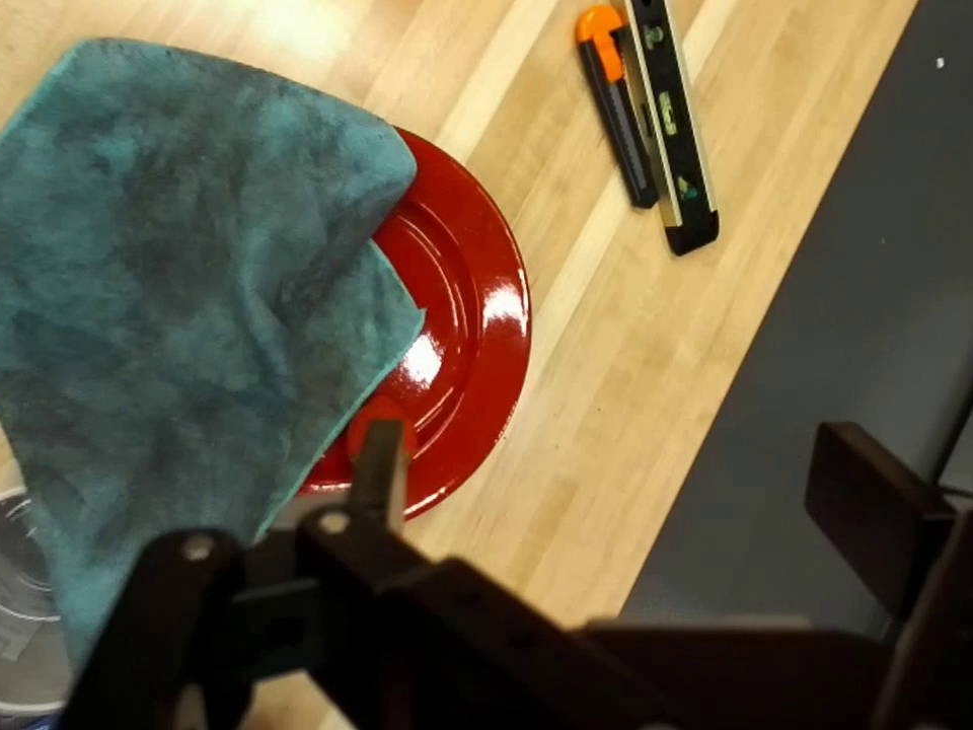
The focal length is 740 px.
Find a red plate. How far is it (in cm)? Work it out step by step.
Pixel: (444, 236)
Edges: (436, 503), (461, 166)
Apparent size = sqrt((461 - 436)^2 + (503 - 166)^2) = 338 px
Actual size ≈ 21.8 cm
Depth = focal length * actual size / apparent size = 740 * 21.8 / 338 = 47.7 cm
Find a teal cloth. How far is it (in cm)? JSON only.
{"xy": [182, 315], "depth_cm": 40.5}
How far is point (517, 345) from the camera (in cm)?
50.4
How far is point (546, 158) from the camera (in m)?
0.529
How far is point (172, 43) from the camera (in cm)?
41.6
